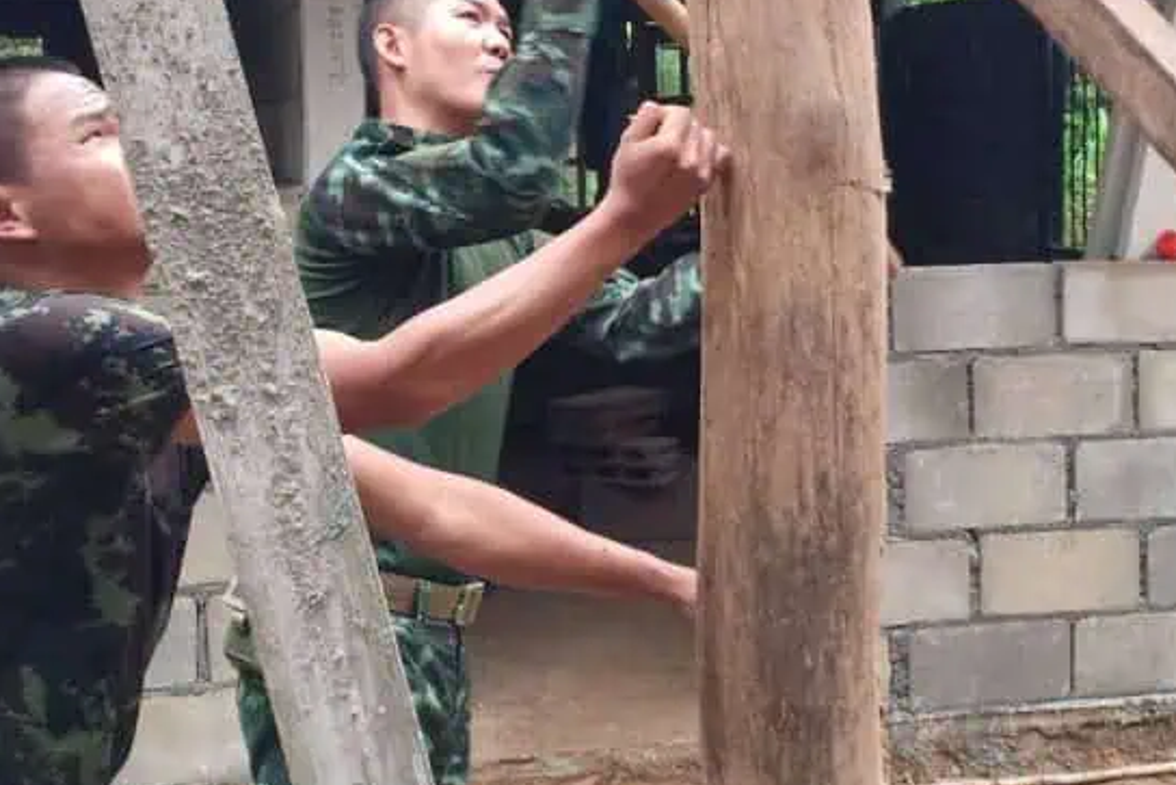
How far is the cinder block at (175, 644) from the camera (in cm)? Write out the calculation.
Edge pixels: (187, 593), (172, 692)
Physical size ≈ 23.6 cm
Size in pixels = √((187 − 172)² + (692 − 593)²) = 100 px
Focal length ≈ 1580 px
Depth = focal length × physical size ÷ size in pixels = 1580 × 23.6 ÷ 100 = 372.9 cm
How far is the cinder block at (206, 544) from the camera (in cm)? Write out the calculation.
Edge pixels: (209, 487), (194, 586)
Physical size ≈ 23.6 cm
Size in pixels = √((209 − 194)² + (586 − 487)²) = 100 px
Depth = focal length × physical size ÷ size in pixels = 1580 × 23.6 ÷ 100 = 372.9 cm
